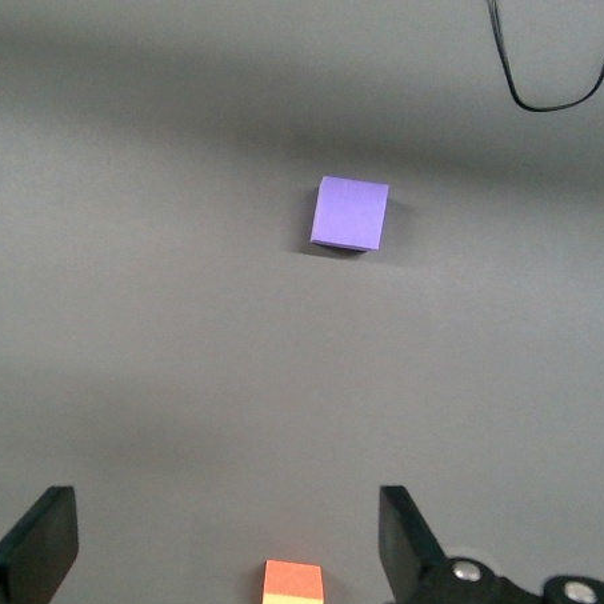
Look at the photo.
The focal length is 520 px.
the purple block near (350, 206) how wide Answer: The true width of the purple block near (350, 206) is 6.2 centimeters.
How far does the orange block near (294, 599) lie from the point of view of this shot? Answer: The image puts the orange block near (294, 599) at a depth of 51.8 centimeters.
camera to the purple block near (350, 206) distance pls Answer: Seen from the camera, the purple block near (350, 206) lies at a depth of 48.0 centimeters.
